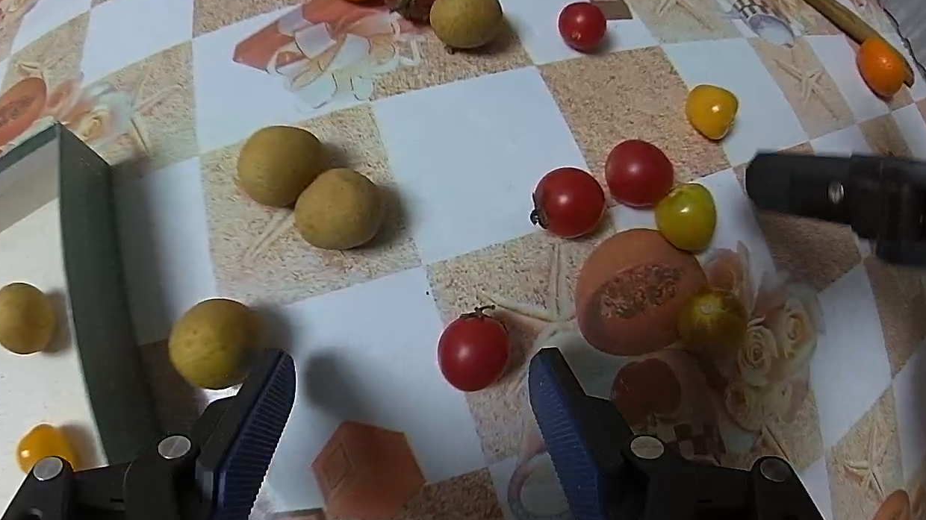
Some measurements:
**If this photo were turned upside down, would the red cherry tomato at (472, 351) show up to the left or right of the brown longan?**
left

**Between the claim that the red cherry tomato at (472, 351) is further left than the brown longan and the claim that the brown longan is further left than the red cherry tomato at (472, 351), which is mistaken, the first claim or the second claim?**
the first claim

